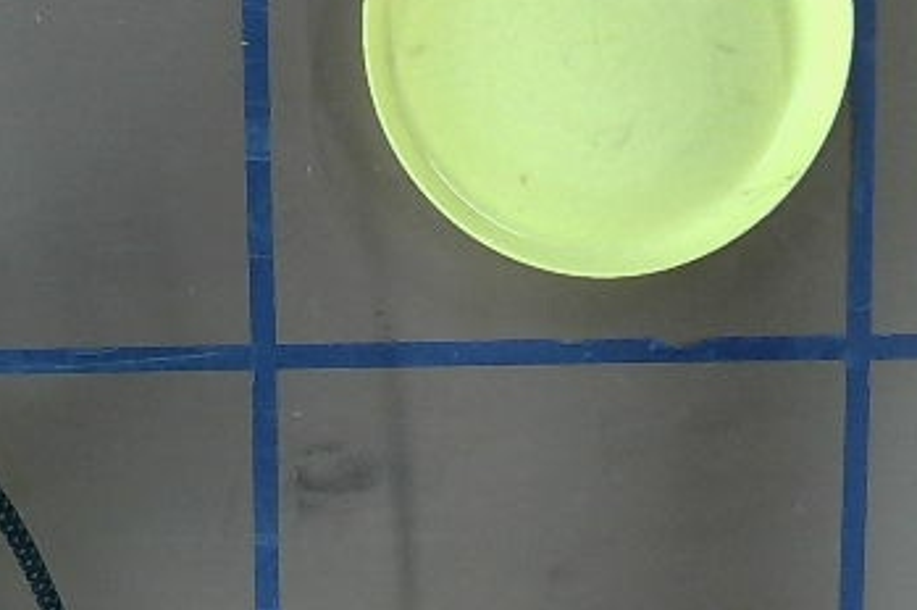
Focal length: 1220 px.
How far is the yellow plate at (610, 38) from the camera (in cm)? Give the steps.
Physical span ~ 18.3 cm
Edge pixels: (366, 65), (847, 65)
Span in pixels = 847 - 366 = 481 px
Distance = focal length * physical span / span in pixels = 1220 * 18.3 / 481 = 46.4 cm
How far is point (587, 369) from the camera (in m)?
0.49
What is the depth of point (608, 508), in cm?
49.2
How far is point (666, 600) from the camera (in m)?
0.50
